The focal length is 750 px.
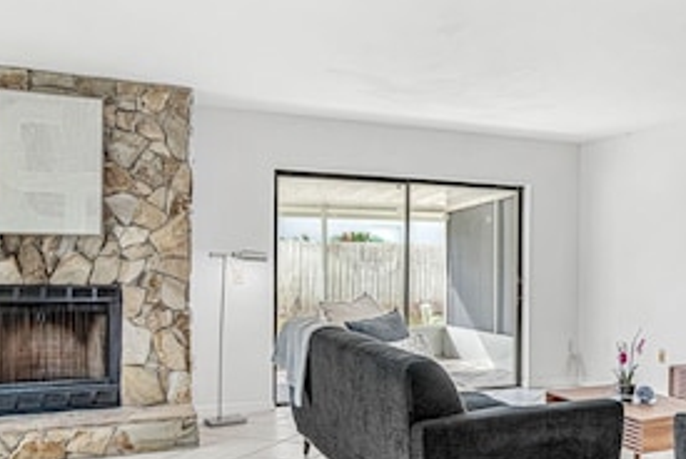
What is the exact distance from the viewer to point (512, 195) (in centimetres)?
712

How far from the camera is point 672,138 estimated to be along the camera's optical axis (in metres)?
5.84

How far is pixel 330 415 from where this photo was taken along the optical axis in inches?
150

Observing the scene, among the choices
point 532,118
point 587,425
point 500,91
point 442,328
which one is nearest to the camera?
point 587,425

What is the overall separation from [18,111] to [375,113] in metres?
2.38

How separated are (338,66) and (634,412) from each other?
2.67m

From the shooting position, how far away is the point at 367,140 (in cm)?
651

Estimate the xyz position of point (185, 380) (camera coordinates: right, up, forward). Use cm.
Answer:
(-105, -106, 551)

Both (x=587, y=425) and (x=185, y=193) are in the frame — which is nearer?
(x=587, y=425)

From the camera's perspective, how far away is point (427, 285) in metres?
6.93

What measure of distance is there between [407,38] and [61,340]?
126 inches

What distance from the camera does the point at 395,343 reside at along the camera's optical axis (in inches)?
184

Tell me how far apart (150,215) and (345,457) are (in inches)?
101

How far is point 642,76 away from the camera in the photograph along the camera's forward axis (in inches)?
173

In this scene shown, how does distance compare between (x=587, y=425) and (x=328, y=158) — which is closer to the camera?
(x=587, y=425)

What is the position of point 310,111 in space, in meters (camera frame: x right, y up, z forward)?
(-0.21, 0.92, 6.06)

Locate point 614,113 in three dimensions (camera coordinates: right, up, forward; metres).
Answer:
(2.10, 0.90, 5.54)

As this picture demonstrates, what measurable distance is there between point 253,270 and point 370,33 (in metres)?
2.65

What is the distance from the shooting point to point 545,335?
702cm

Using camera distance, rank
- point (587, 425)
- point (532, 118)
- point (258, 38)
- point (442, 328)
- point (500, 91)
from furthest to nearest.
point (442, 328), point (532, 118), point (500, 91), point (258, 38), point (587, 425)

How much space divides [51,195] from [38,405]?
1.36 m

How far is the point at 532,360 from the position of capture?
6.98 m
